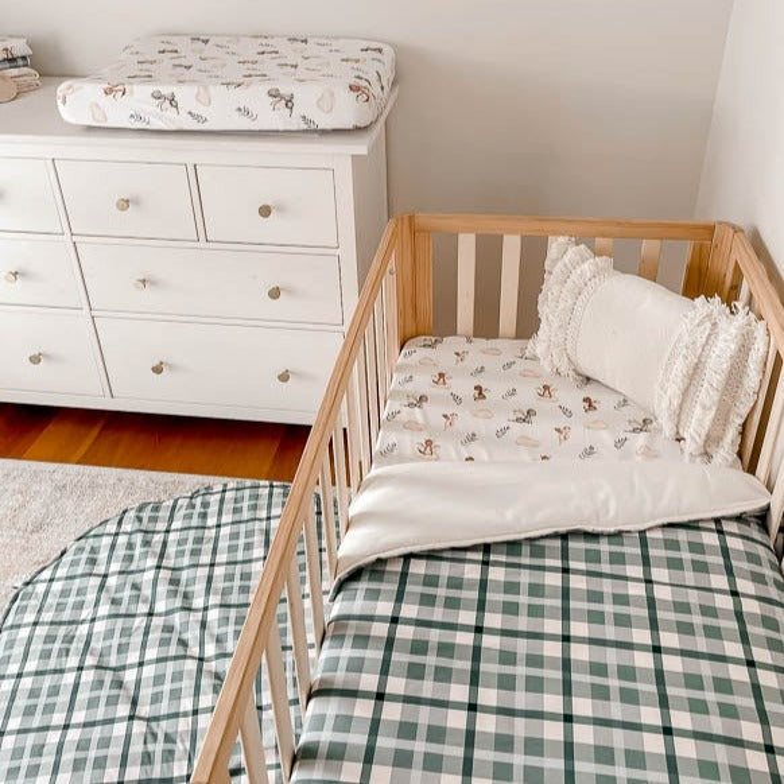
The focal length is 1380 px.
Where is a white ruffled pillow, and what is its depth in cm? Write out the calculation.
Position in the image: (652, 348)
Opposite edges: (544, 280), (749, 407)
Size in pixels = √((749 − 544)² + (407 − 280)²) = 241 px
Real size ≈ 49.7 cm
Distance from the camera = focal length × real size / size in pixels = 1380 × 49.7 / 241 = 284.6 cm
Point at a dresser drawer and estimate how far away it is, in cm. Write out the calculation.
Position in the image: (213, 283)
Opposite edges: (84, 272), (340, 291)
Size in pixels = √((340 − 84)² + (291 − 272)²) = 257 px
Real size ≈ 62.9 cm
Distance from the camera = focal length × real size / size in pixels = 1380 × 62.9 / 257 = 337.8 cm
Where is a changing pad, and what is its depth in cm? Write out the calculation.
Position in the image: (235, 84)
Opposite edges: (57, 94), (394, 78)
Size in pixels = √((394 − 57)² + (94 − 78)²) = 337 px
Real size ≈ 76.7 cm
Distance from the camera = focal length × real size / size in pixels = 1380 × 76.7 / 337 = 314.1 cm
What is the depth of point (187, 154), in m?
3.199
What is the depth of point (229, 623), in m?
2.840
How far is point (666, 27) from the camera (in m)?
3.304
